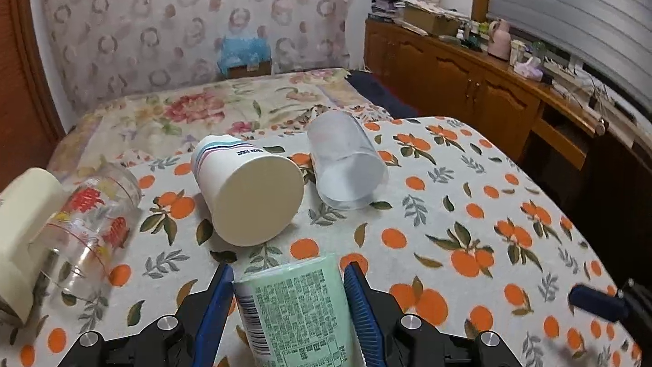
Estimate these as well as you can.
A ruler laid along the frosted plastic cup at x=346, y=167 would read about 3.6 inches.
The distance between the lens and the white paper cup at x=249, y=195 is 7.1 inches.
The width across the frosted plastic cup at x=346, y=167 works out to 2.1 inches.
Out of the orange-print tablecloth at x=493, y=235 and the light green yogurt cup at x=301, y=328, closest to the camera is the light green yogurt cup.
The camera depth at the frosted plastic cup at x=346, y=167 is 8.7 inches.
